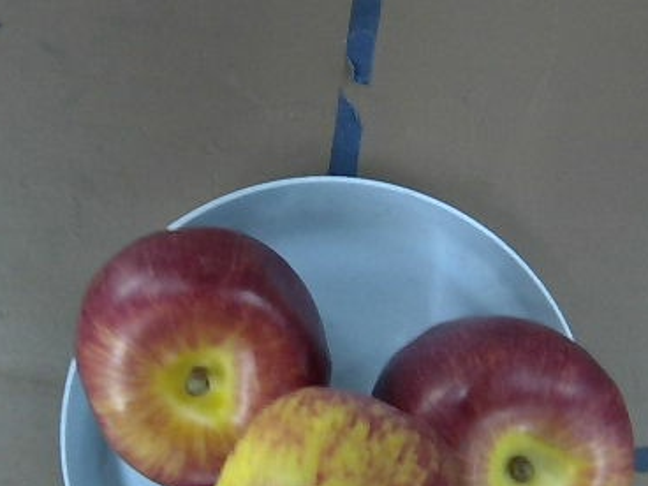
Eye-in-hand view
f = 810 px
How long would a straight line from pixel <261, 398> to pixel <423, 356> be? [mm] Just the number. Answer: 50
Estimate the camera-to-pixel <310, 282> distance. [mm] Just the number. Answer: 285
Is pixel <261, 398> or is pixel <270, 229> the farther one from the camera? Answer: pixel <270, 229>
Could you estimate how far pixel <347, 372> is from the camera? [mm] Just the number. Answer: 289
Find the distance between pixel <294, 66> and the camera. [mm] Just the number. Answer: 282
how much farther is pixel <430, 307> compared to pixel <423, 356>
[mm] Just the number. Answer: 46
